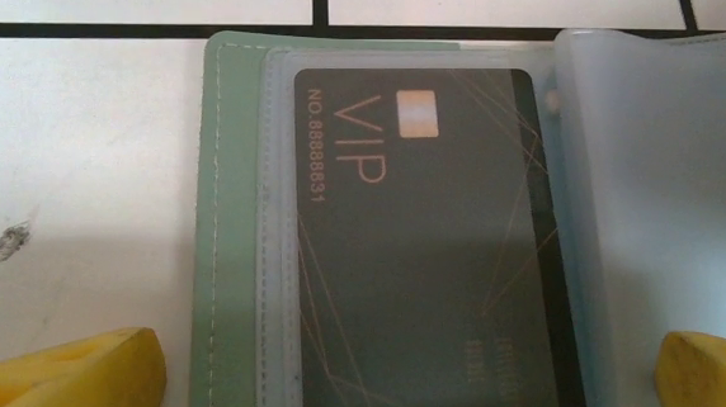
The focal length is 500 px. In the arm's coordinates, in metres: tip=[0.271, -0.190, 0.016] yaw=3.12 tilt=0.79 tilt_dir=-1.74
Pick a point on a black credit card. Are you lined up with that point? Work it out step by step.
Black credit card: at (424, 284)
Spot straight below the gripper: (409, 355)
Gap right in the image: about 0.003 m
Gap up in the image: about 0.013 m
Image right, in the arm's axes = (cos(yaw), sin(yaw)) = (cos(3.12), sin(3.12)) = (-1.000, 0.022)
Image up, in the arm's axes = (-sin(yaw), cos(yaw)) = (-0.022, -1.000)
Move = gap right * image right + gap up * image up = 0.003 * (-1.000, 0.022) + 0.013 * (-0.022, -1.000) = (-0.003, -0.013) m
Target = tip + move = (0.271, -0.190) + (-0.003, -0.013) = (0.268, -0.203) m
Length of the move = sqrt((-0.003)^2 + (-0.013)^2) = 0.013 m
Lined up (within 0.02 m)? 0.013 < 0.02, so yes
